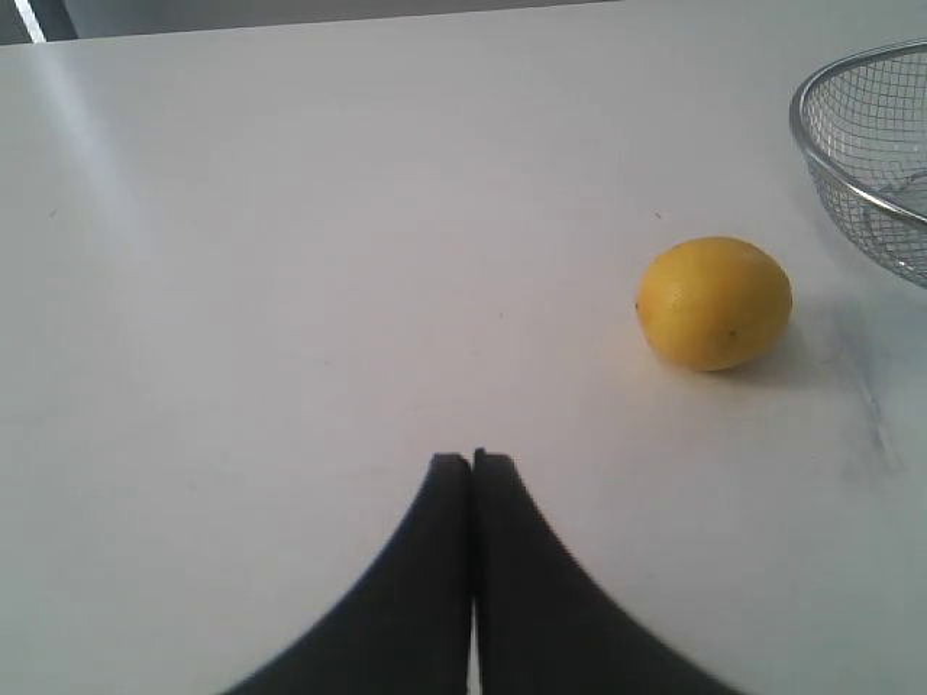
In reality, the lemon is 6.0 centimeters wide.
